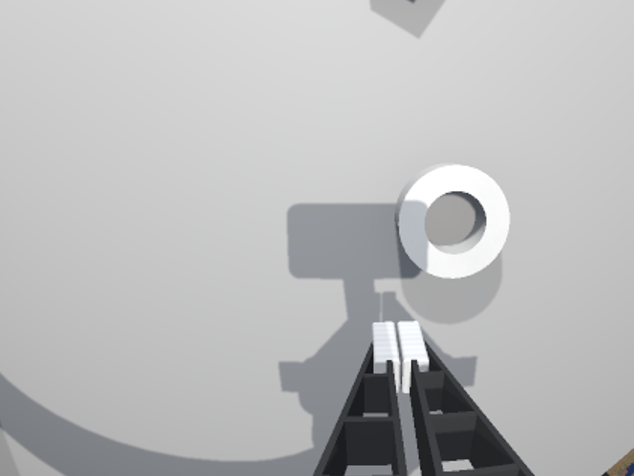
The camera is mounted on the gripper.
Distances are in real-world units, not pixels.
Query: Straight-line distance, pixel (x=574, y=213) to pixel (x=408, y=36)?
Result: ~138 millimeters
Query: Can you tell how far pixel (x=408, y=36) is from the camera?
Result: ~189 millimeters
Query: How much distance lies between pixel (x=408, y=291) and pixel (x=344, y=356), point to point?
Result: ~55 millimeters
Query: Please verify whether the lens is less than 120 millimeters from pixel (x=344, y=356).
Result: no
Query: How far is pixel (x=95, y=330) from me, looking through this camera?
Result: ~245 millimeters
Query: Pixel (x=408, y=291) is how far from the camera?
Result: ~220 millimeters
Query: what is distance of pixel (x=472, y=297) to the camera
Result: ~217 millimeters
